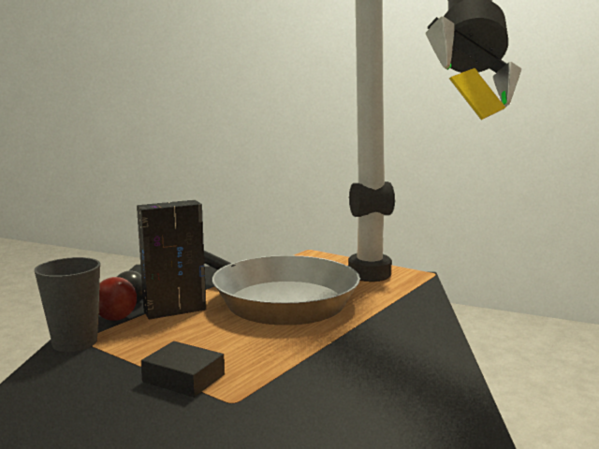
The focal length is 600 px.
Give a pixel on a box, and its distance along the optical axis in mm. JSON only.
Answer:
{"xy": [171, 258], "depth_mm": 916}

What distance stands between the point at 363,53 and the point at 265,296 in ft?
1.48

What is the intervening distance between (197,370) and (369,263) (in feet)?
1.55

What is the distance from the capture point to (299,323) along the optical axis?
90.3 cm

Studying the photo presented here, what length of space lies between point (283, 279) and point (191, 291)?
7.96 inches

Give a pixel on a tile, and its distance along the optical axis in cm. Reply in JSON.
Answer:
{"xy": [477, 94], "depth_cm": 70.1}

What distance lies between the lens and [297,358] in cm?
79.6

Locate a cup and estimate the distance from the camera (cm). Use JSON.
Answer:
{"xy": [70, 301], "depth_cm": 78.6}

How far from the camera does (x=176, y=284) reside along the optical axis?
928 mm

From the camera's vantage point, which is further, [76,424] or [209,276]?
[209,276]

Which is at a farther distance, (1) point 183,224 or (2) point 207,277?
(2) point 207,277

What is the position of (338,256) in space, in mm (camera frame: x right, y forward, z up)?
(80, 1251, -67)

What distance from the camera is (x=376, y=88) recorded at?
3.455 feet

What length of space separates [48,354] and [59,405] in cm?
14.8

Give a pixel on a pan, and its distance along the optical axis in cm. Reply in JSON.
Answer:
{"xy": [284, 287], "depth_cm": 105.4}

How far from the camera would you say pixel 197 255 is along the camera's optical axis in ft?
3.06

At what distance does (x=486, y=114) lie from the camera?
68.7 cm

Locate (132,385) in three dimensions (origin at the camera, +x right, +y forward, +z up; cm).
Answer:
(-20.3, 72.3, -19.6)

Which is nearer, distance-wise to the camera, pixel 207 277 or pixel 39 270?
pixel 39 270

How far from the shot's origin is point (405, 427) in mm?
642

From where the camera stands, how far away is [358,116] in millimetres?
1070
